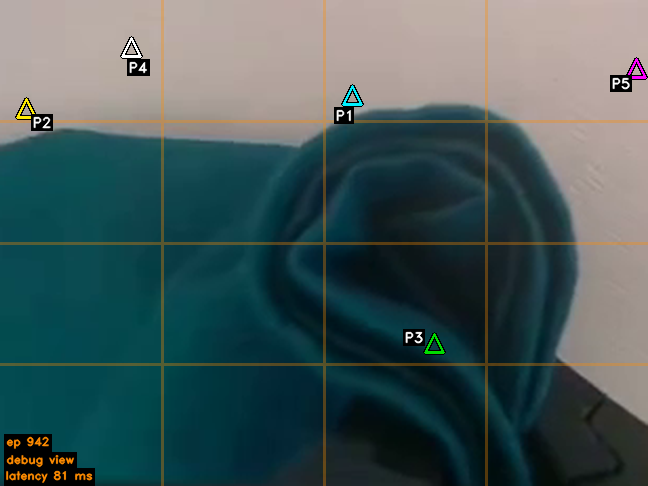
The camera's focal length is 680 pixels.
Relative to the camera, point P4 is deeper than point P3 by 5 centimetres.
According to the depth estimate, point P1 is 13 centimetres from the camera.
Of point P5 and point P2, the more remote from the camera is point P2.
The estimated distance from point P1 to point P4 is 5 centimetres.
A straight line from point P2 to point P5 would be 12 centimetres long.
